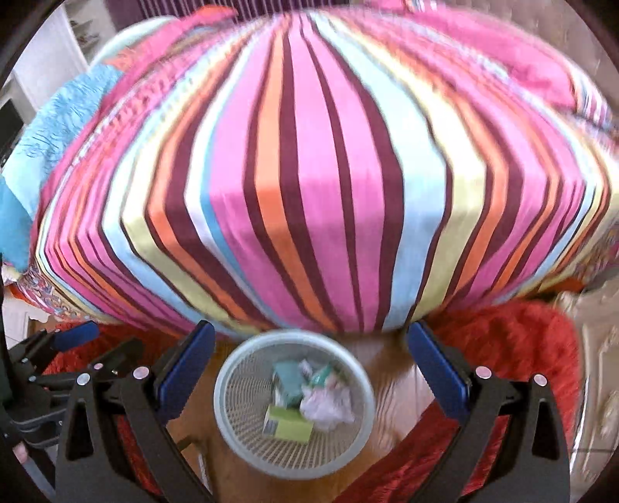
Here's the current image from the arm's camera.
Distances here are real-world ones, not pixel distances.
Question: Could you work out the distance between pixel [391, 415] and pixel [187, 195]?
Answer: ~21.5 inches.

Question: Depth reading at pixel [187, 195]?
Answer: ~5.6 inches.

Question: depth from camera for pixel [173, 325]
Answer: ~12.0 inches.

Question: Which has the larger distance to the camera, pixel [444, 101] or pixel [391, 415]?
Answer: Pixel [391, 415].

